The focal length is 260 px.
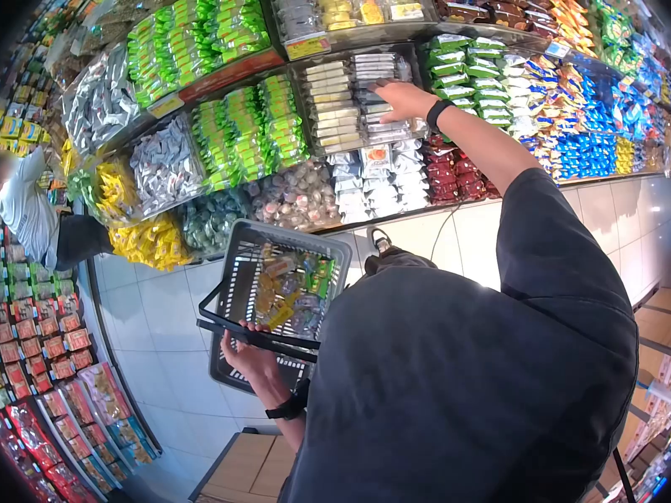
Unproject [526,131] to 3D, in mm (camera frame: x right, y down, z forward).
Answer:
(496, -317, 483)

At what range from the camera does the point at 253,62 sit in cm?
47.6

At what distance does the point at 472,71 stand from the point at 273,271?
82.4cm

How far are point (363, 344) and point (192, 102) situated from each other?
665 millimetres

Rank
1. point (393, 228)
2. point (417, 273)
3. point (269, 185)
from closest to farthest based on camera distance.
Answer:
point (417, 273), point (269, 185), point (393, 228)

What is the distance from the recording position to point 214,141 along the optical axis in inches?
23.24

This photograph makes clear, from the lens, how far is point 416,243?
1.388 m

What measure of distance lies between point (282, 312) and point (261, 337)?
0.336 meters

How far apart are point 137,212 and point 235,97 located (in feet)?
1.598

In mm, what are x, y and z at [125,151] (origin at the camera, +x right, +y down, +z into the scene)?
(-668, -314, 565)

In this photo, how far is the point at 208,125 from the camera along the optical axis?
567 mm

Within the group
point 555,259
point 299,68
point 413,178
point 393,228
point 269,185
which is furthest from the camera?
point 393,228

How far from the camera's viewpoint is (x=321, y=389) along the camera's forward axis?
0.351 metres

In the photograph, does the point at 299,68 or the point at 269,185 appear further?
the point at 269,185

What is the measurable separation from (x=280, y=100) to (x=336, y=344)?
0.565 meters

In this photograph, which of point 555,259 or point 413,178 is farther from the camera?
point 413,178

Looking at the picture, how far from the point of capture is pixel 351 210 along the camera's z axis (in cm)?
82.1

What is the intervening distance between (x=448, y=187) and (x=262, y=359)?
2.342ft

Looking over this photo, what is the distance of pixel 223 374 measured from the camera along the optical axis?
659 millimetres

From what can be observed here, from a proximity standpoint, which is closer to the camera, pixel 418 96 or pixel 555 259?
pixel 555 259

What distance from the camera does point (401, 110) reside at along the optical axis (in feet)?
1.525

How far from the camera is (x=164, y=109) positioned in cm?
39.1

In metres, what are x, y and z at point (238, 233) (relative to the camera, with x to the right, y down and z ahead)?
(-0.265, -0.050, 0.671)
